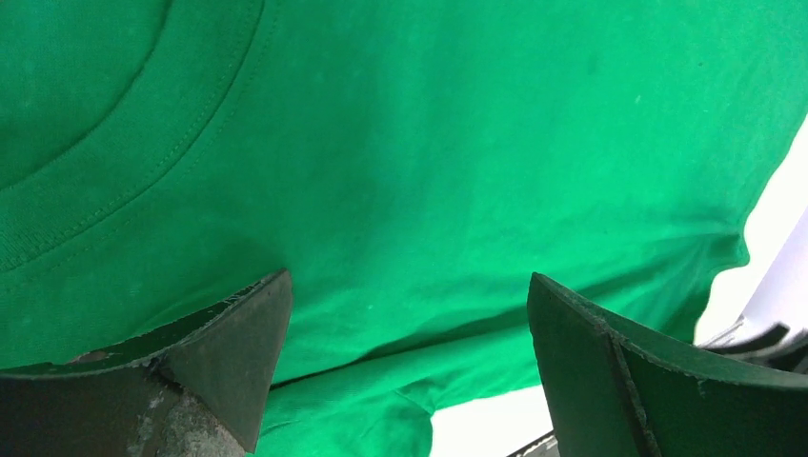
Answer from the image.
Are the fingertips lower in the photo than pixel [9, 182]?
yes
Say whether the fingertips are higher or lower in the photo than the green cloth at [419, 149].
lower
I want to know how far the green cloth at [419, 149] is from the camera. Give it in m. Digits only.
0.165
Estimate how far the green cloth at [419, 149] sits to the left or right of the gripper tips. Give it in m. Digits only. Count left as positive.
-0.005
